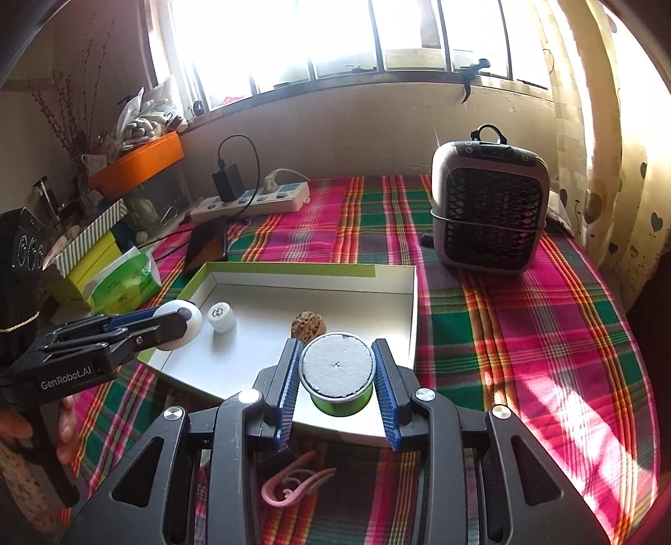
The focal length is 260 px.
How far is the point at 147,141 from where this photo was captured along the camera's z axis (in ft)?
1.271

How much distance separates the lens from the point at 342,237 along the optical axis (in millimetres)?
340

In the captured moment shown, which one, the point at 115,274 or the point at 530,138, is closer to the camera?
the point at 115,274

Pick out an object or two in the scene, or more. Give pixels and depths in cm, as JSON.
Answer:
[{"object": "grey fan heater", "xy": [489, 214], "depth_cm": 19.7}]

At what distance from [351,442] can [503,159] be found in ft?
0.819

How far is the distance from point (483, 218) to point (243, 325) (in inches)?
10.04

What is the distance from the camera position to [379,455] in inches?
5.60

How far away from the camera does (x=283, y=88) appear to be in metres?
0.426

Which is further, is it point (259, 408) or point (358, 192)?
point (358, 192)

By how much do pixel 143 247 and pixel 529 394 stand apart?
69.1cm

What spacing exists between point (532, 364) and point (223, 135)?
693mm

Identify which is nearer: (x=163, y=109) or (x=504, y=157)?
(x=504, y=157)

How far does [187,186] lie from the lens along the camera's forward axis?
1.911 ft

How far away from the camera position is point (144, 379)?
0.213 meters

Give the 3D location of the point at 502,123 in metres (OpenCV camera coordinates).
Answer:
(0.346, -0.325, 0.370)

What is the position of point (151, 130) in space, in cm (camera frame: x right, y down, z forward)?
(-38.9, -32.1, 37.6)

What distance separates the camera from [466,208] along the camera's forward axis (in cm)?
20.5

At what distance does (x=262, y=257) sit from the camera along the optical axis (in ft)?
1.097
